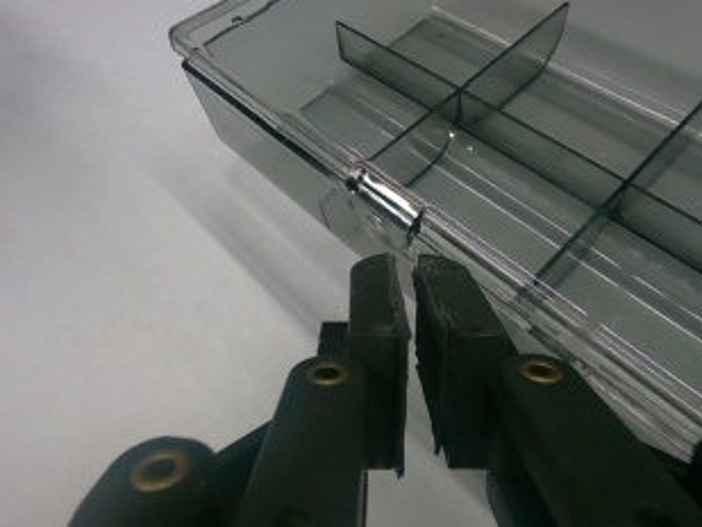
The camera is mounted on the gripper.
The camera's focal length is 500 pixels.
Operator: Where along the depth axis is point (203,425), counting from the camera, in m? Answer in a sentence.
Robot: The depth of point (203,425) is 0.140 metres.
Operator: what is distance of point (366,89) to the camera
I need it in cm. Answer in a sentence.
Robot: Along the camera's viewing axis, point (366,89) is 20.0 centimetres out.
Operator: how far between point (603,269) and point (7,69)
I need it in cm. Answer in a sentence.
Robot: The Euclidean distance from point (603,269) to point (7,69) measures 28.0 centimetres.
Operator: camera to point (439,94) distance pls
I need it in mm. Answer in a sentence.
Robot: Point (439,94) appears at a camera distance of 176 millimetres.
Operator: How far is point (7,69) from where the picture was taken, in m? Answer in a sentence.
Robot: From the viewpoint of this photo, point (7,69) is 0.244 metres away.
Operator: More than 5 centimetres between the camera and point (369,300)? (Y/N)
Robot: Y
